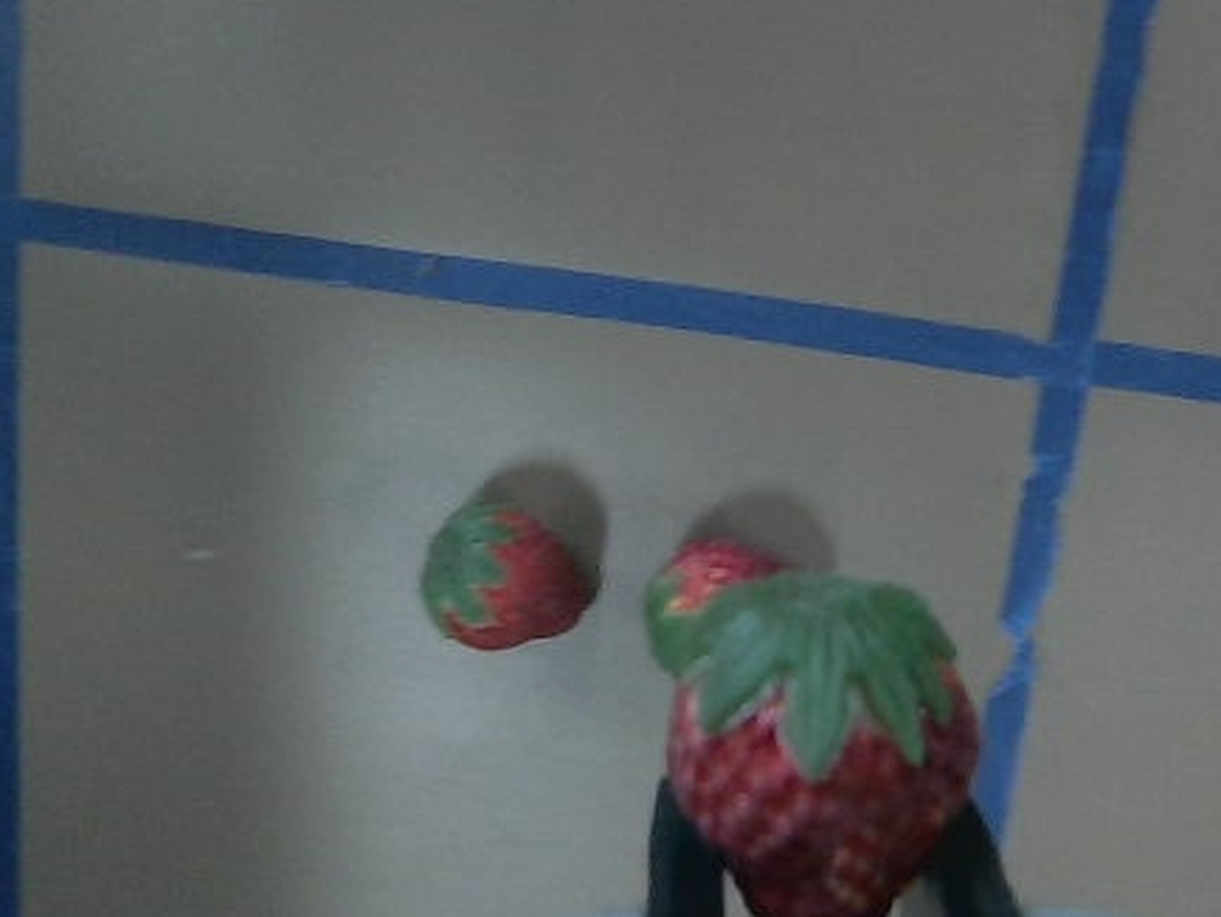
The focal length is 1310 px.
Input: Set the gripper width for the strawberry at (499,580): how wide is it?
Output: ~35 mm
